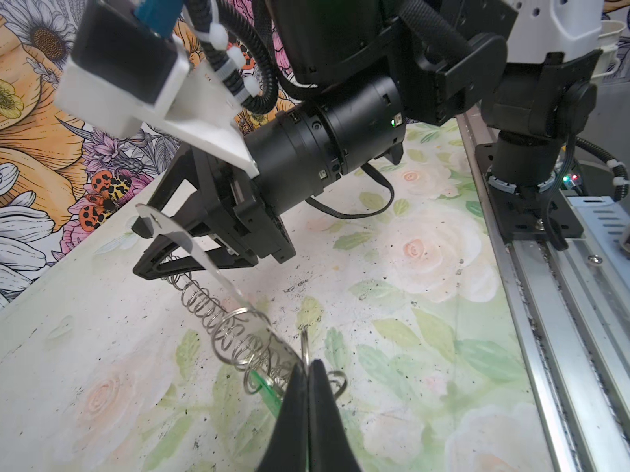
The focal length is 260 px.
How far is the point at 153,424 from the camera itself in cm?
24.9

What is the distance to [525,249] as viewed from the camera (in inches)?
11.48

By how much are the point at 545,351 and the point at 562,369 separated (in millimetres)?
17

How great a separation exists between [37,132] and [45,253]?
22.3 cm

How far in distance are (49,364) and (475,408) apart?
0.47 metres

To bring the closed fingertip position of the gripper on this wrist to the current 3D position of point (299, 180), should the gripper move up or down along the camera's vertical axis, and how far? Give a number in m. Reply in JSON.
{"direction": "up", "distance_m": 0.081}

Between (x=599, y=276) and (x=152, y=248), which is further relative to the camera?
(x=599, y=276)

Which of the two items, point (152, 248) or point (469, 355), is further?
point (469, 355)

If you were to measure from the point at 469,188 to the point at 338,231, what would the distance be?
19.5 centimetres

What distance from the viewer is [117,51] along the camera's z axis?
0.324ft

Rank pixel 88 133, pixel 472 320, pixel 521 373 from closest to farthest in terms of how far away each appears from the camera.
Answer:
pixel 521 373, pixel 472 320, pixel 88 133

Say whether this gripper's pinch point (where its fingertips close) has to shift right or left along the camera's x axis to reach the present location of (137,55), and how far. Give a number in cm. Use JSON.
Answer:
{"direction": "left", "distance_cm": 6.9}

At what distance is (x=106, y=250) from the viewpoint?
1.608ft

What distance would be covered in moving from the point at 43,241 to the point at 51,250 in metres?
0.02

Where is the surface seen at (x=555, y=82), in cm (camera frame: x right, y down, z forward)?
(22.2, -13.3, 24.5)

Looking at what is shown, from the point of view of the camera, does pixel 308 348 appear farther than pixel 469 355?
Yes

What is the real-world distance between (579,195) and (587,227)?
0.197 ft

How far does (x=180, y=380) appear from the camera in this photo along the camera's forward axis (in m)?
0.27

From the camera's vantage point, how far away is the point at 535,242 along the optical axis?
29.5cm

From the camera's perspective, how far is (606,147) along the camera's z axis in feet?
1.22

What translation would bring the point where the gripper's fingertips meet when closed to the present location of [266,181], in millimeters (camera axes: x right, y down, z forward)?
(-29, -80, 68)

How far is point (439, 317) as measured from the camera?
259mm

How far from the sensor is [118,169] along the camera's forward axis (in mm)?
647

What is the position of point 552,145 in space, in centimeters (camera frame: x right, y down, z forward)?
(26.5, -9.5, 29.8)

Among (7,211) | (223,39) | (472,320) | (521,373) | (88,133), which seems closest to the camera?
(223,39)

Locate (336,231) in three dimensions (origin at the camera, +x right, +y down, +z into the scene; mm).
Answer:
(29, -7, 381)

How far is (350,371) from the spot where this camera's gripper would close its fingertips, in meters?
0.16
